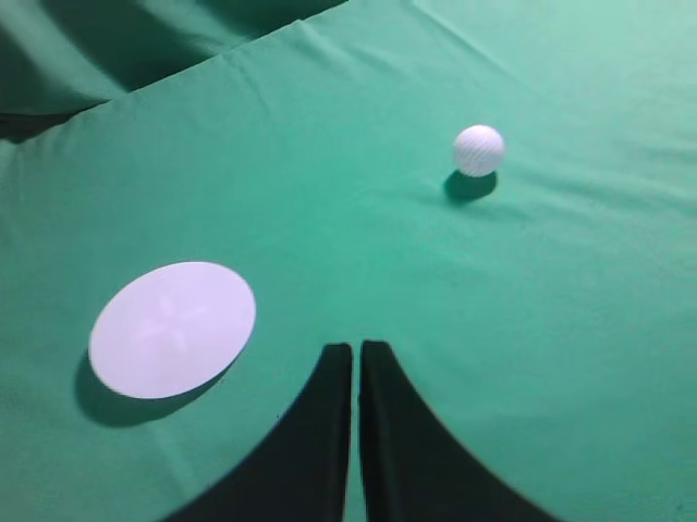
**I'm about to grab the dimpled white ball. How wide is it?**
3.8cm

